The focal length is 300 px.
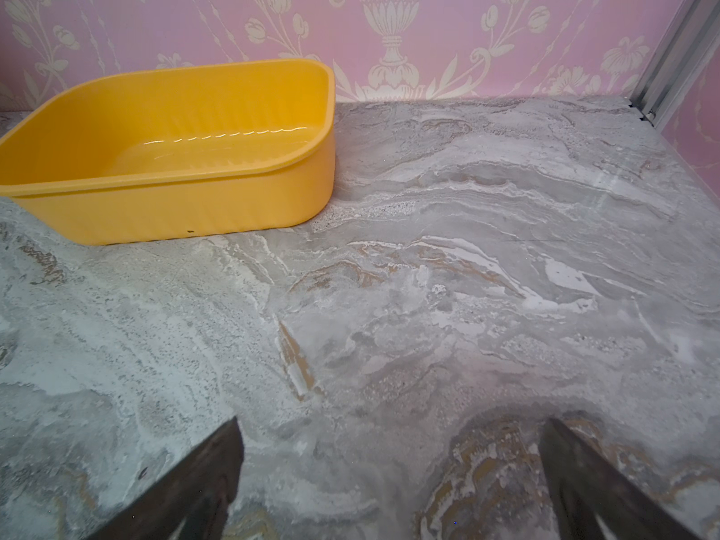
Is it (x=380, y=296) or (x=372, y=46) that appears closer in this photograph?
(x=380, y=296)

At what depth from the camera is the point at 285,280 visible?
0.738ft

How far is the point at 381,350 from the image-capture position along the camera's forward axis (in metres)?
0.185

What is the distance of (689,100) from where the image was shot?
311mm

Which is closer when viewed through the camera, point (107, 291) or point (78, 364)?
point (78, 364)

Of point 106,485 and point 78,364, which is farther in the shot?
point 78,364

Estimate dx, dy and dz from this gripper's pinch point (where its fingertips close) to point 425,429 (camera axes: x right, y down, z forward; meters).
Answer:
(0.025, 0.028, 0.061)

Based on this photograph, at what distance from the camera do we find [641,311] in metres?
0.177

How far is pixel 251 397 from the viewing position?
0.179 meters

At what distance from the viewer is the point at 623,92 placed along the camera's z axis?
351 millimetres

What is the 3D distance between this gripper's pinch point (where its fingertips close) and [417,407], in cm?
7.4

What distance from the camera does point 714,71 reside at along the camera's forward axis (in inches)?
11.13

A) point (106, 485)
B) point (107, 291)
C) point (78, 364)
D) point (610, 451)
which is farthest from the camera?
point (107, 291)

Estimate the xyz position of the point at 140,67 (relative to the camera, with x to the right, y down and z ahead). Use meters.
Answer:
(-0.278, -0.242, 0.411)

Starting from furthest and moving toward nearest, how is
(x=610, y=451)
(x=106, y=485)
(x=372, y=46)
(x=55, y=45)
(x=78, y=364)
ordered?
1. (x=55, y=45)
2. (x=372, y=46)
3. (x=78, y=364)
4. (x=106, y=485)
5. (x=610, y=451)

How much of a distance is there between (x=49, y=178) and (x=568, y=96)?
514 millimetres

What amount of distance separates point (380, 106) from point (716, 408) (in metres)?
0.366

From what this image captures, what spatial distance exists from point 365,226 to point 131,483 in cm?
19.6

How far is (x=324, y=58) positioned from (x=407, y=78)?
10.5 centimetres

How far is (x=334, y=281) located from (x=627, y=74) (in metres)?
0.435

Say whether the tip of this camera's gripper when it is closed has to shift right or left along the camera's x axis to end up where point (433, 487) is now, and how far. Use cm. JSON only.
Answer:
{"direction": "right", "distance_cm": 2.6}

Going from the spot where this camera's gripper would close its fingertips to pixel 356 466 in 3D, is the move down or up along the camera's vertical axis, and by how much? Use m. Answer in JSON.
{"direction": "down", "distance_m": 0.042}

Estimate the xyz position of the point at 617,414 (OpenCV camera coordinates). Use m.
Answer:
(0.135, 0.071, 0.148)

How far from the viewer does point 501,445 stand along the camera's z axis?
0.148m

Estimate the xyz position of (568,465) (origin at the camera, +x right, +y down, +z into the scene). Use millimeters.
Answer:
(58, 51, 80)

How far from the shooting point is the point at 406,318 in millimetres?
195
